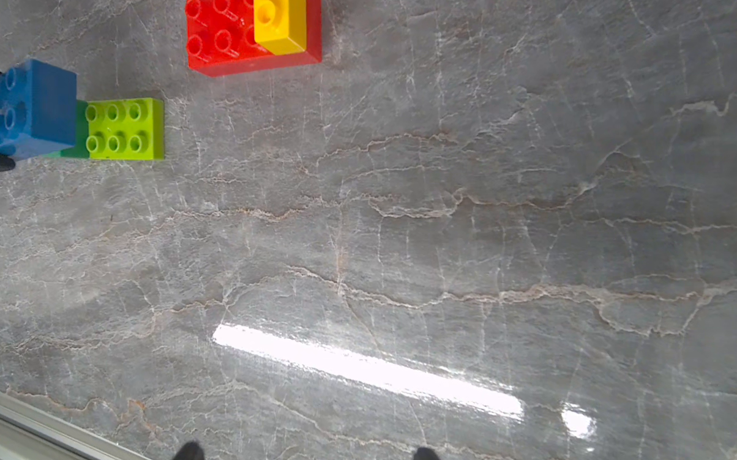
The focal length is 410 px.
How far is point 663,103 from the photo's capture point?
0.568 feet

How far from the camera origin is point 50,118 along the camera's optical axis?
16.5 centimetres

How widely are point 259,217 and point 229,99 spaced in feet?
0.199

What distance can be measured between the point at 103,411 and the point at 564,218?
28.6 centimetres

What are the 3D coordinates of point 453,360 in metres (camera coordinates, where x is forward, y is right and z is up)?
(0.196, 0.037, -0.055)

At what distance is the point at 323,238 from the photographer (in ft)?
0.675

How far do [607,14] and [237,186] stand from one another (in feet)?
0.564

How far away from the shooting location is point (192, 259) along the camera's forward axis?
0.223 meters

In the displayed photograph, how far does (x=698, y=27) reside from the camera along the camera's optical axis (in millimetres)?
169

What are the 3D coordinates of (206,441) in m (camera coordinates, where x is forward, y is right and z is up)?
(0.230, -0.096, -0.116)

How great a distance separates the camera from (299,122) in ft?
0.669

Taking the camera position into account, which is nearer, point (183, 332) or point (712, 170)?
point (712, 170)

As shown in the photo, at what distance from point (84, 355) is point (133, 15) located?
0.666ft

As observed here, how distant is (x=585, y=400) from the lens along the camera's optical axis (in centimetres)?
18.6

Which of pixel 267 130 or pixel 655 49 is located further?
pixel 267 130

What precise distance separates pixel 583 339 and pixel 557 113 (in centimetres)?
8.6

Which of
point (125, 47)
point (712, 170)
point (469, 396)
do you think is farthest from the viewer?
point (125, 47)

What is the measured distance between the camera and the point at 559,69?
7.05 inches

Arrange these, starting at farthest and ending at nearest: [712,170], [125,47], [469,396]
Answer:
1. [125,47]
2. [469,396]
3. [712,170]

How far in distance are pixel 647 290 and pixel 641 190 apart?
3.6 centimetres

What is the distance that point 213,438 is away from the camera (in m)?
0.229

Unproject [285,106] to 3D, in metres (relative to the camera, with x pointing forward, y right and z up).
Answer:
(0.205, -0.043, 0.058)
